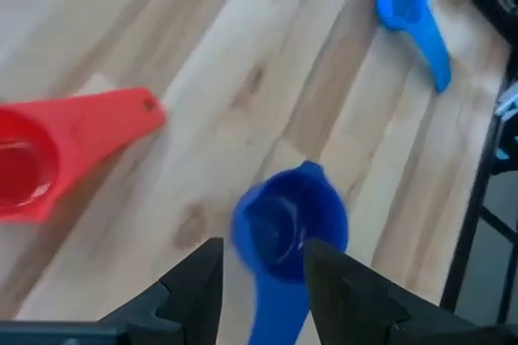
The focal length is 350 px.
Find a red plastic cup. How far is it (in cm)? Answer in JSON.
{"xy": [12, 150], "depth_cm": 19.4}
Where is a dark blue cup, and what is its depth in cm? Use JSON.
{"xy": [288, 212], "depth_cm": 26.3}
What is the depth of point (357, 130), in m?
0.32
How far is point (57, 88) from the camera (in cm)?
21.6
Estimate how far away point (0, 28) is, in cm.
20.7
